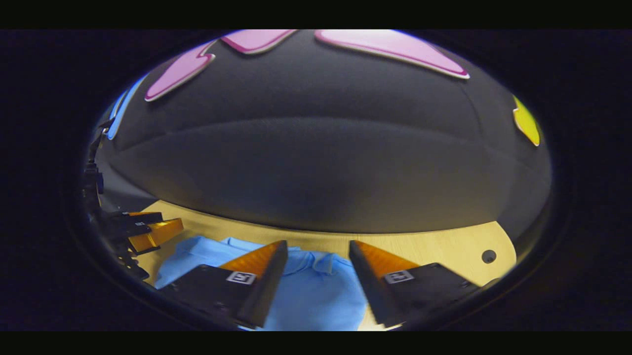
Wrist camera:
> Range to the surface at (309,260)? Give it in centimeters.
22.3 centimeters.
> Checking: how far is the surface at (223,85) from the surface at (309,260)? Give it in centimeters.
28.0 centimeters.
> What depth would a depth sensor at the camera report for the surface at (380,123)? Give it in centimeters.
11.4 centimeters.
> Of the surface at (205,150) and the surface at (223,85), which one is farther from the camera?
The surface at (205,150).
